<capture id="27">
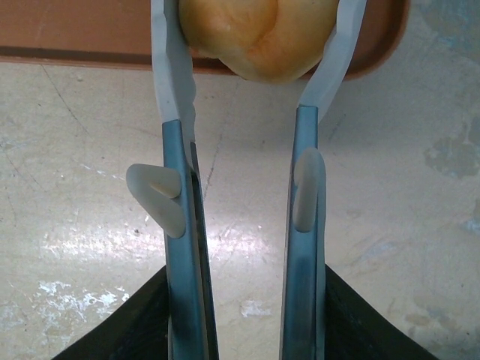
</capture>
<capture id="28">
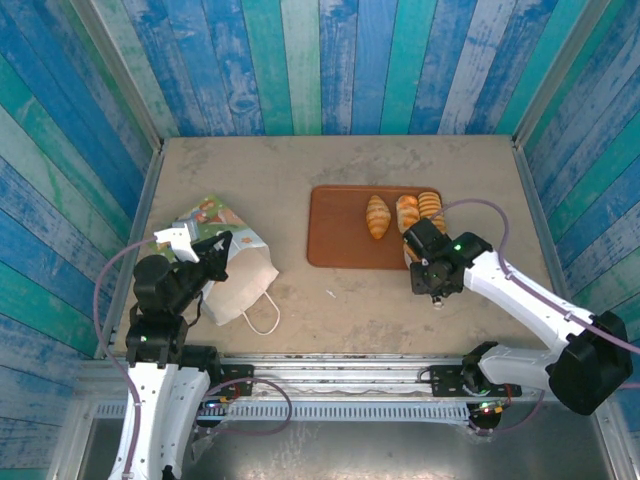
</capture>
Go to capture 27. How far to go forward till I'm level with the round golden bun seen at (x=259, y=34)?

0.056 m

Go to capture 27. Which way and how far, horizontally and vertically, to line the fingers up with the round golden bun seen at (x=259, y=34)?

0.005 m right, 0.070 m up

